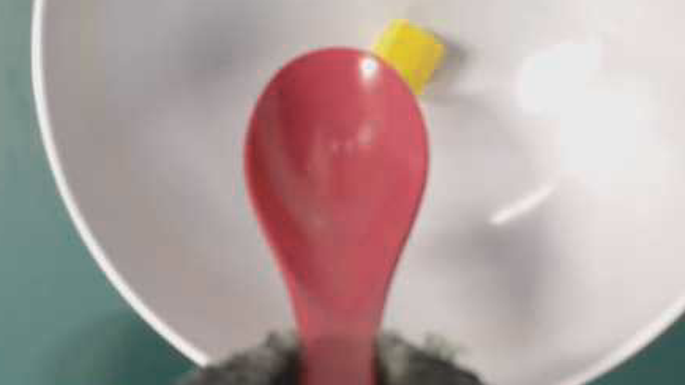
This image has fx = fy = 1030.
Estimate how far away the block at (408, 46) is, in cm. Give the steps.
Real size ≈ 1.5 cm
Edge pixels: (388, 26), (435, 73)
Size in the image = √((435 − 388)² + (73 − 26)²) = 66 px
Depth = focal length × real size ÷ size in the image = 1030 × 1.5 ÷ 66 = 23.4 cm
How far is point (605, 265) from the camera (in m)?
0.214
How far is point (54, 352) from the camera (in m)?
0.287
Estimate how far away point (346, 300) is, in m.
0.169
